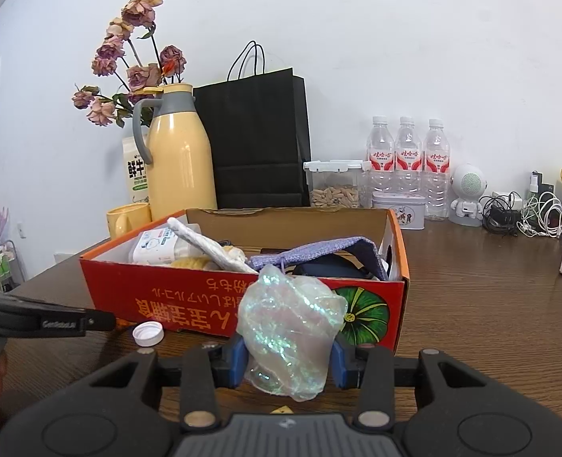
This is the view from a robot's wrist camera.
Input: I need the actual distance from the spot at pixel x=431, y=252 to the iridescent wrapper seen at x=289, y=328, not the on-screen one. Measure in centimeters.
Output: Around 38.4cm, point to point.
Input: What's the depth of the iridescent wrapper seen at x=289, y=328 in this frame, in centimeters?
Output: I'd say 11.2cm.
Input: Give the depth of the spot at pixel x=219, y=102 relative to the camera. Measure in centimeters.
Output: The depth is 62.4cm.
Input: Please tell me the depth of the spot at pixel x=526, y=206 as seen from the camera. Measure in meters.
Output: Its depth is about 0.502m.
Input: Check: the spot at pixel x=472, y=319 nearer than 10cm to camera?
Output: no
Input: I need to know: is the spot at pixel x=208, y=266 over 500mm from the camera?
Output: no
